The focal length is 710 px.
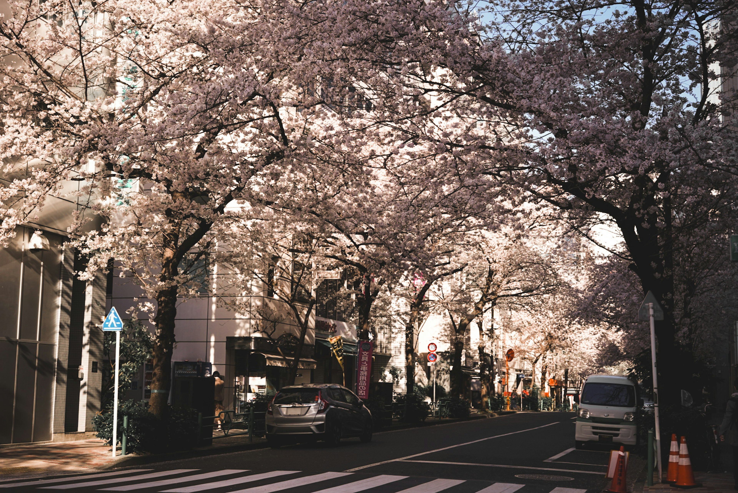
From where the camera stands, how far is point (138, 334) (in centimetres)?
2659

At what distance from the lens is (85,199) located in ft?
68.1

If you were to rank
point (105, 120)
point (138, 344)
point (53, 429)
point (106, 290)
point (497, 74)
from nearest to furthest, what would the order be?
point (497, 74)
point (105, 120)
point (53, 429)
point (138, 344)
point (106, 290)

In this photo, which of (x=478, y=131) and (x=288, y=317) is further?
(x=288, y=317)

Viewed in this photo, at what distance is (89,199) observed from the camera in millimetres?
19422

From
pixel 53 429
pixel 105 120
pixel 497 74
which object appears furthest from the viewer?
pixel 53 429

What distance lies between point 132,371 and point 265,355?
5.69m

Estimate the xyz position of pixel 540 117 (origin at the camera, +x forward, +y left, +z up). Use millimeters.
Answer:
(12797, -3077, 2306)

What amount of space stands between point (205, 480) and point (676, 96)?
12.3 metres

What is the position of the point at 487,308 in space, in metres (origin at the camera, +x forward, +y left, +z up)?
(43.16, -7.14, -3.75)

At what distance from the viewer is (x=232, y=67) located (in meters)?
13.8

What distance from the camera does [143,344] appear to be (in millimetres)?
26375

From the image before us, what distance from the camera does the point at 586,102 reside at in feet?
45.4

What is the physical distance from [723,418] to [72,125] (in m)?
14.1

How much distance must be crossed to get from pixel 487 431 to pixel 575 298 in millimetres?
13693

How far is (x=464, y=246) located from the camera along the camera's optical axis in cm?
3145

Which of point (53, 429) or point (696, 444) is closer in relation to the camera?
point (696, 444)

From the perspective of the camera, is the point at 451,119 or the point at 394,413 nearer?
the point at 451,119

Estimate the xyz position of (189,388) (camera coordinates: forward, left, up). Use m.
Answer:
(19.02, 4.77, -3.79)

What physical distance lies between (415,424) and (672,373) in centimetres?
1748

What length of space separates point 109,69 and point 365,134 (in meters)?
7.02

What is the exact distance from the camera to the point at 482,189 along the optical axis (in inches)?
615

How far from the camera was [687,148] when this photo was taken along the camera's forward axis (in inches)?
474
